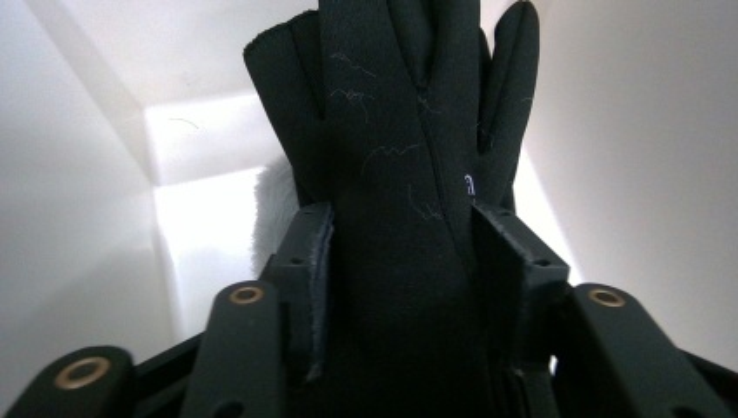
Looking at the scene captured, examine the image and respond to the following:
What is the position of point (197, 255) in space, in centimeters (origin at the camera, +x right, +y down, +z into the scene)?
(-8.8, 2.3, 19.2)

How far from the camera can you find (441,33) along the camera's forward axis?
102 mm

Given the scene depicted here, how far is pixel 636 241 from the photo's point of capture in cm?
18.9

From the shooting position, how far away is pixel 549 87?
20.6 cm

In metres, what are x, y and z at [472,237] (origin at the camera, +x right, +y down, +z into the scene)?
(0.026, 0.007, 0.096)

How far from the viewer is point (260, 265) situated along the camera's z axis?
193mm

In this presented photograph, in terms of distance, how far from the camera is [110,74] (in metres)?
0.179

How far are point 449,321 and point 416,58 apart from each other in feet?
0.220

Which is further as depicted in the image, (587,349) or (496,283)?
(496,283)

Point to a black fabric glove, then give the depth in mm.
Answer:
(409, 157), 96 mm

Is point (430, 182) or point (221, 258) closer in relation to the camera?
point (430, 182)

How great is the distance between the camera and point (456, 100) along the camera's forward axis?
103 mm

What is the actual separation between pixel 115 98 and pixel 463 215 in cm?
18.5

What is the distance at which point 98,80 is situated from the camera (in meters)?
0.175

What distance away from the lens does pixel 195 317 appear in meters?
0.183

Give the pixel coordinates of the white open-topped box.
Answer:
[79, 175]

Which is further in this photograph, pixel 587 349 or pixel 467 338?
pixel 467 338

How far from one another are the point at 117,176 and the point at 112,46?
5.9cm

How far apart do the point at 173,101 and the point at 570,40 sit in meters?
0.213
